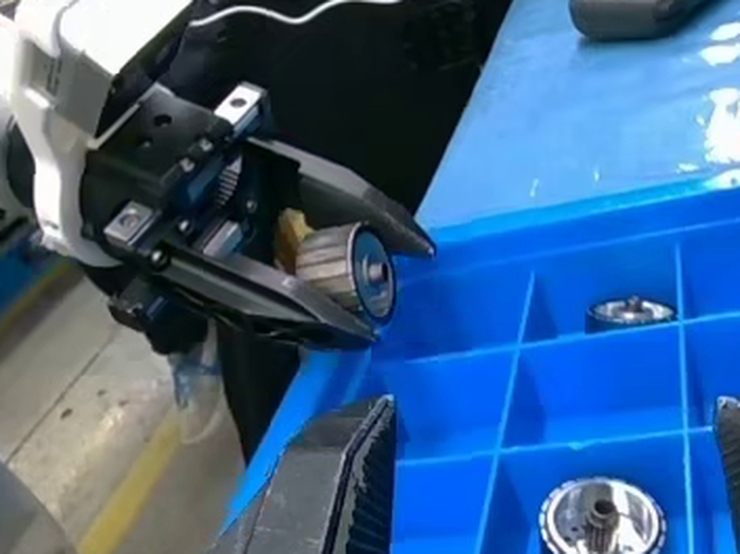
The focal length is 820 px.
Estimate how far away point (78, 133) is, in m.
0.244
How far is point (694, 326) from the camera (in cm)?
25.0
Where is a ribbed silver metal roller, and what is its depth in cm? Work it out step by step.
Pixel: (342, 259)
Opposite edges: (308, 236), (394, 292)
Span in the image = sqrt((394 - 308)^2 + (292 - 236)^2) = 103 px
Physical span: about 3.5 cm
Depth = focal length * physical span / span in the image = 820 * 3.5 / 103 = 27.9 cm
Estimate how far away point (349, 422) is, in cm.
8.8
